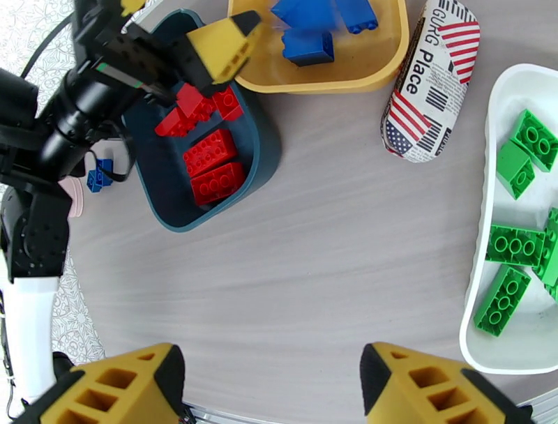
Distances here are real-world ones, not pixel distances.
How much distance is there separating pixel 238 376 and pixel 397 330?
9.56 inches

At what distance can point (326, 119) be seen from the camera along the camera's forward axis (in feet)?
0.890

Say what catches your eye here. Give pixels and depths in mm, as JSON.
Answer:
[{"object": "white tub", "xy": [486, 209], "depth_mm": 159}, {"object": "flag-printed capsule", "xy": [429, 83], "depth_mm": 190}, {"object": "teal tub", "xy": [265, 146], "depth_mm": 247}]

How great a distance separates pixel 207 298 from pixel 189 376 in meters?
0.191

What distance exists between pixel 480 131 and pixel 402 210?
0.352 feet

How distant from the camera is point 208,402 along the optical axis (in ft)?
1.416

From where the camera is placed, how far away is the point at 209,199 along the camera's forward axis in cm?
32.8

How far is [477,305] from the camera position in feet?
0.710

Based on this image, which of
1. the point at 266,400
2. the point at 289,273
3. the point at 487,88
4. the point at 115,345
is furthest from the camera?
the point at 115,345

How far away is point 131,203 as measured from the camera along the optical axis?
439 mm

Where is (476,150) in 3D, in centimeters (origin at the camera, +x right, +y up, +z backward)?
(17.5, 5.7, -20.7)

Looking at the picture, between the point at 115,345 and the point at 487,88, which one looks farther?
the point at 115,345

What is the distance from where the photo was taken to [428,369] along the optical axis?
68 mm

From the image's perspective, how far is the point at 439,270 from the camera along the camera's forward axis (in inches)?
9.35

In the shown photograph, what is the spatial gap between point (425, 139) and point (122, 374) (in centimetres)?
24.2

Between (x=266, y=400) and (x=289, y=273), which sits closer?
(x=289, y=273)

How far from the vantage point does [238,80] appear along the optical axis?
0.234 meters

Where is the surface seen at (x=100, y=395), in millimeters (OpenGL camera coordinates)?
(-47, -48, -55)
